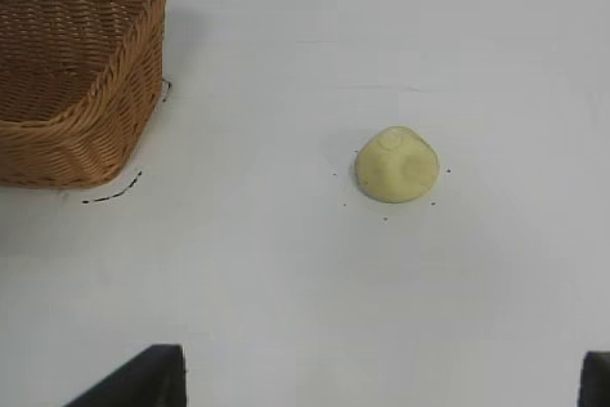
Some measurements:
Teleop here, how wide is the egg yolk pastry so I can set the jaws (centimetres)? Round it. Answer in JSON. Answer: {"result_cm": 6}
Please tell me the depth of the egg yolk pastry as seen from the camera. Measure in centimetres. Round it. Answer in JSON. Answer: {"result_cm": 47}
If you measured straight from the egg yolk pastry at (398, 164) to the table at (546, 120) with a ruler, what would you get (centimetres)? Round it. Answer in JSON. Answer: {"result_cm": 15}
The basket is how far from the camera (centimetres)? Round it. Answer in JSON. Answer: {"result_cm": 59}
